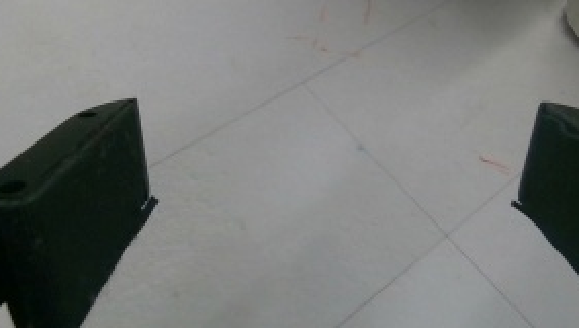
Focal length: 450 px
Camera distance of point <314, 175> in inches?
Answer:
7.1 inches.
So how far away from us is point <324, 111> in this picture in inches?
Answer:
7.7 inches.
At what distance from the camera does point <485, 316> appear in inches?
Answer:
6.0 inches.
Range to point <21, 138> in inches?
Answer:
7.2 inches.
Point <320, 322> and point <201, 117>: distance in inches?
Answer:
3.8 inches.
Between point <201, 117> and point <320, 322>, which is at greater depth?
Answer:
Point <201, 117>.
I'd like the distance from the camera to point <510, 150>. (in inches)
Answer:
7.5 inches.
